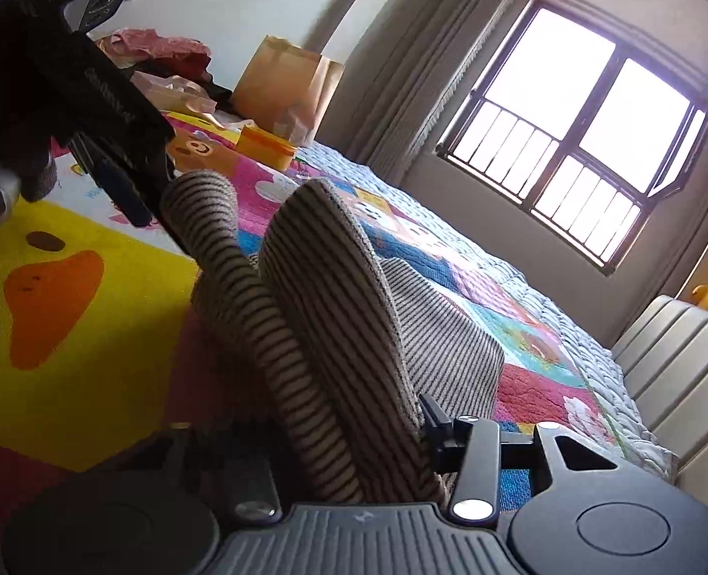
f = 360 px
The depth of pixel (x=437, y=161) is 228.2 centimeters.
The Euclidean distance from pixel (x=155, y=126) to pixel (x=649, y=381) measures 105.2 centimeters.
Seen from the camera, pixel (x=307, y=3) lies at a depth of 151.2 centimeters.
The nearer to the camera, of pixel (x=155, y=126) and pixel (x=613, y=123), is pixel (x=155, y=126).
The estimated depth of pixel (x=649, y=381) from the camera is 69.9 centimeters.
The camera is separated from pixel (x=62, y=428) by 10.4 centimeters.
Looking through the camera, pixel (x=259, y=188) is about 48.3 centimeters away.
